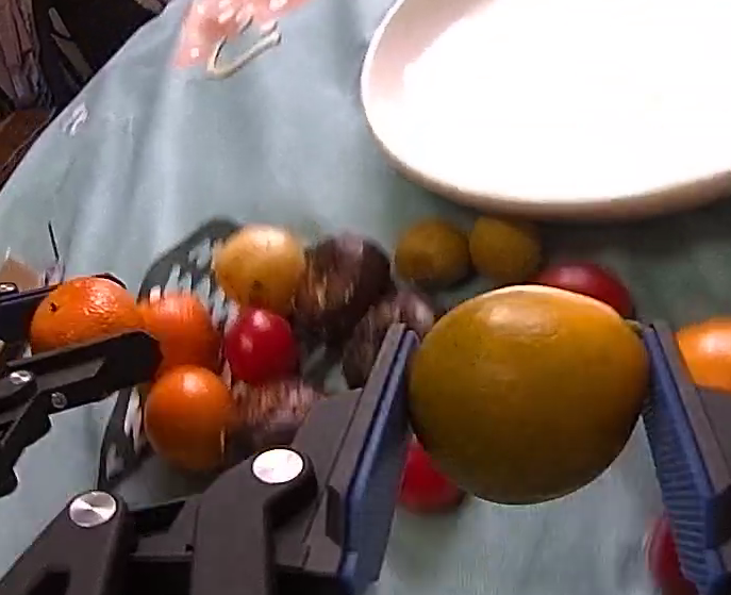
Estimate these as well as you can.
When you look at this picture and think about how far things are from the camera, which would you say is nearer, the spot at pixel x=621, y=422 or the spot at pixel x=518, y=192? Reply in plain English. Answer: Between the spot at pixel x=518, y=192 and the spot at pixel x=621, y=422, the nearer to the camera turns out to be the spot at pixel x=621, y=422.
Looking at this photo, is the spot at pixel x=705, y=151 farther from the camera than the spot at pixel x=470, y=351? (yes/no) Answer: yes
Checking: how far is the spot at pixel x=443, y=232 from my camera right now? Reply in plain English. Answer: The spot at pixel x=443, y=232 lies at roughly 235 mm from the camera.
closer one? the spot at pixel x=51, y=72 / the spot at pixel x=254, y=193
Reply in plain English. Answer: Between the spot at pixel x=254, y=193 and the spot at pixel x=51, y=72, the nearer to the camera turns out to be the spot at pixel x=254, y=193.
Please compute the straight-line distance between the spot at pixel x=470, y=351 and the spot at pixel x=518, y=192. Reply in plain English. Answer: The distance from the spot at pixel x=470, y=351 to the spot at pixel x=518, y=192 is 109 mm.
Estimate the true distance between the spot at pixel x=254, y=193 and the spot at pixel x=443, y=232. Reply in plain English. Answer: As the crow flies, the spot at pixel x=254, y=193 to the spot at pixel x=443, y=232 is 143 mm.
